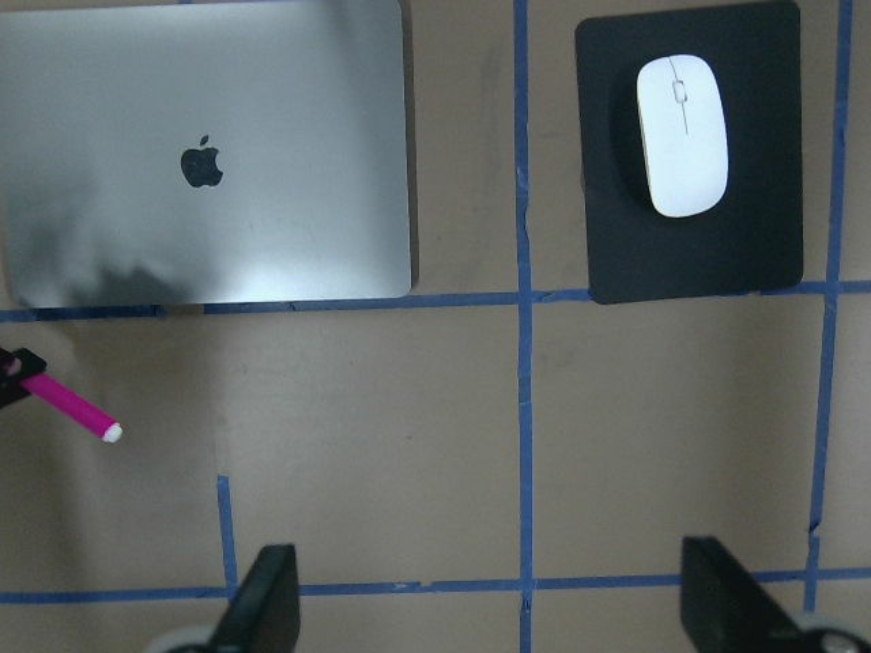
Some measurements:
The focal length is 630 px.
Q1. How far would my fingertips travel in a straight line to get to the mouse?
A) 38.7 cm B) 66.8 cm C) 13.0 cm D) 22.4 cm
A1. A

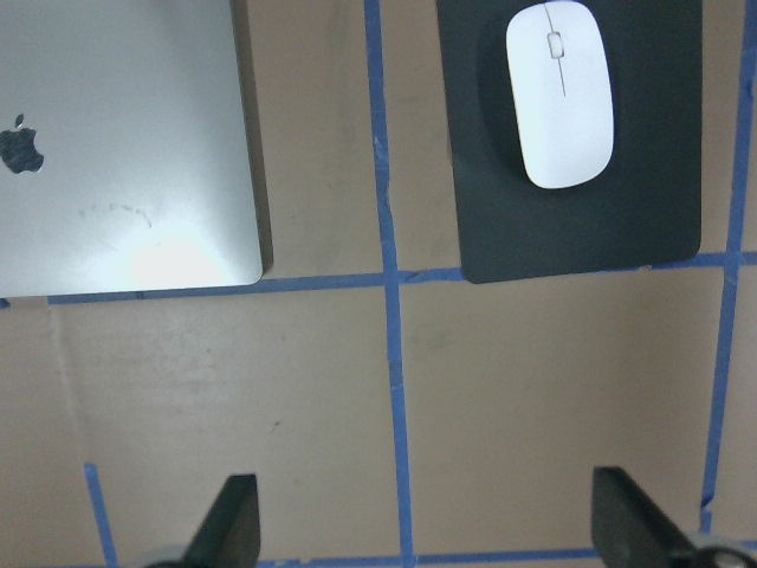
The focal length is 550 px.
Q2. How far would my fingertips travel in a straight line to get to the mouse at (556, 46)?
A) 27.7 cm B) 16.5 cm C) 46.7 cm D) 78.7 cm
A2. A

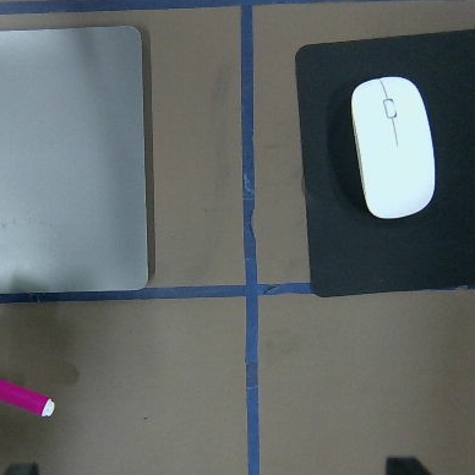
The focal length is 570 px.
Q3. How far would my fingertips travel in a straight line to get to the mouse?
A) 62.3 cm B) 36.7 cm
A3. B

